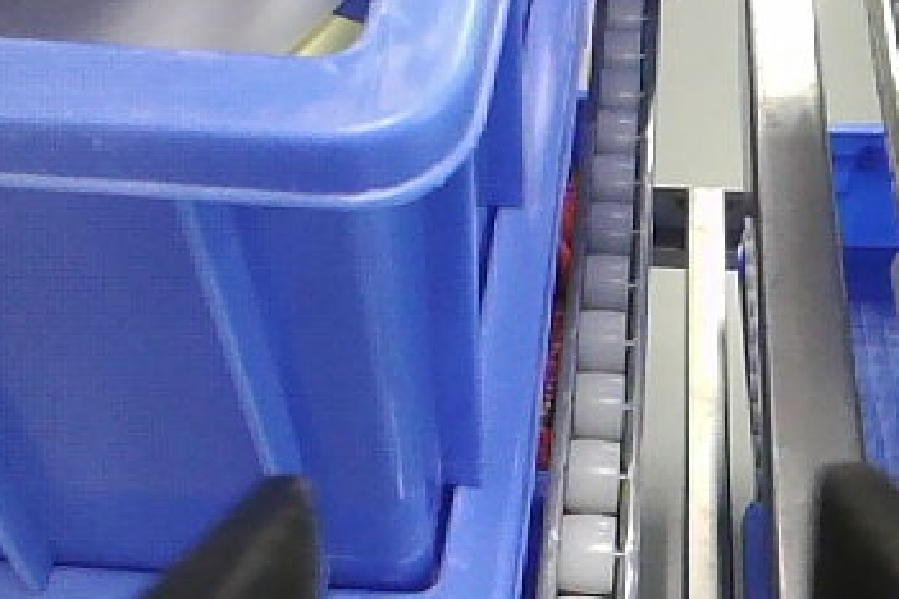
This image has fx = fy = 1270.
Does the hand's line of travel pass the blue bin near (101, 287) at a distance of 0.05 meters or less? Answer yes or no.
=> no
How much farther forward along the tool axis is the blue bin near (101, 287) than the fingertips? Roughly is fine.
=> About 0.09 meters, forward only.
